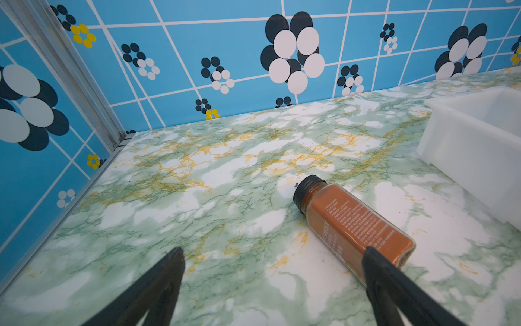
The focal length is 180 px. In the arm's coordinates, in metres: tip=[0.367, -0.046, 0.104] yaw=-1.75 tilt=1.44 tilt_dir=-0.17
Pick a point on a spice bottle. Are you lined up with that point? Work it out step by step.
Spice bottle: pixel (344, 222)
Going straight down, the gripper lands at: (281, 324)
Error right in the image ≈ 0.063 m
Error up in the image ≈ 0.051 m
Image right, in the arm's axes = (cos(yaw), sin(yaw)) = (cos(-1.75), sin(-1.75)) = (-0.178, -0.984)
Image up, in the arm's axes = (-sin(yaw), cos(yaw)) = (0.984, -0.178)
Move = error right × image right + error up × image up = 0.063 × (-0.178, -0.984) + 0.051 × (0.984, -0.178) = (0.039, -0.071) m
Goal = tip + move = (0.367, -0.046) + (0.039, -0.071) = (0.406, -0.117) m
Distance to move = √(0.039² + (-0.071)²) = 0.081 m
Lined up (within 0.02 m)? 0.081 ≥ 0.02, so no
